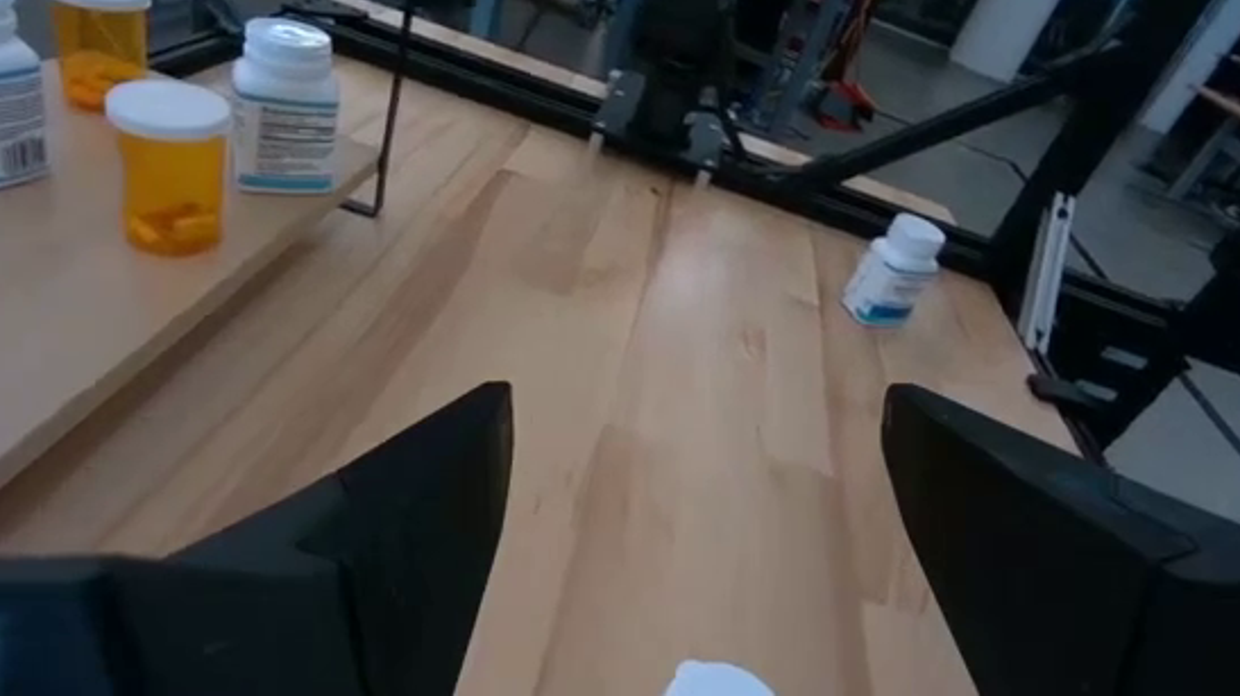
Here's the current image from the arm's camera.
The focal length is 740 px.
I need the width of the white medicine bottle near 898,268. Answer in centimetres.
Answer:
Roughly 5.0 centimetres
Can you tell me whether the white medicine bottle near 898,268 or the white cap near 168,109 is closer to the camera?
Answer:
The white cap
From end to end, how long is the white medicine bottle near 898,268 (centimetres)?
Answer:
Roughly 9.0 centimetres
